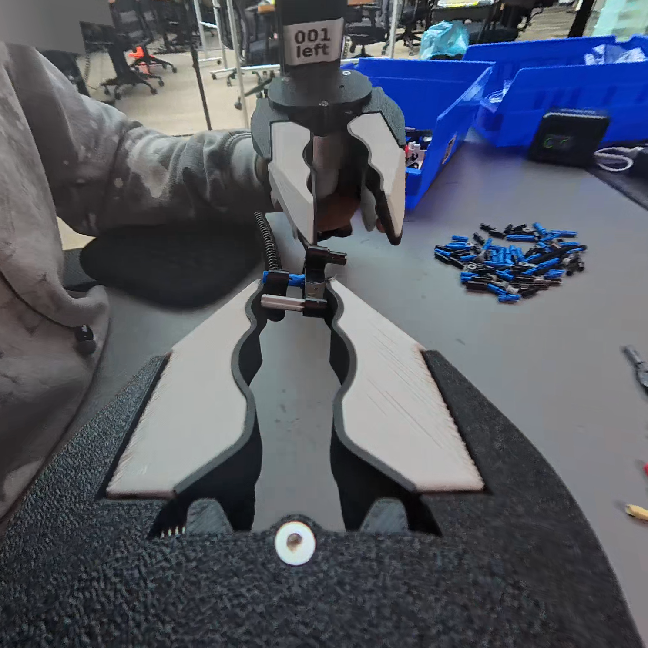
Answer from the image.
At what distance from the camera does pixel [365, 130] appear? Answer in millimeters. A rough figure will do. 222
Which is closest to the camera between the small black box at [566, 137] and pixel [239, 392]? pixel [239, 392]
Find the depth of pixel [205, 215]. Answer in millimeters. A rough figure will do. 367
What distance separates pixel [344, 445] from the camera? Answer in millimeters. A rough figure will do. 72
I'd like to know the distance between the small black box at [566, 137] and pixel [81, 283]. Answer in millimeters. A rough figure will do. 610
What's the camera's distance to pixel [634, 293]? Answer in millimeters. A rough figure will do. 317
What's the range from the camera to pixel [293, 479]? Answer in millimeters. A rough figure will do. 204
Guess how far pixel [81, 283] is from the lens. Answer in millimeters. A rough figure will do. 323
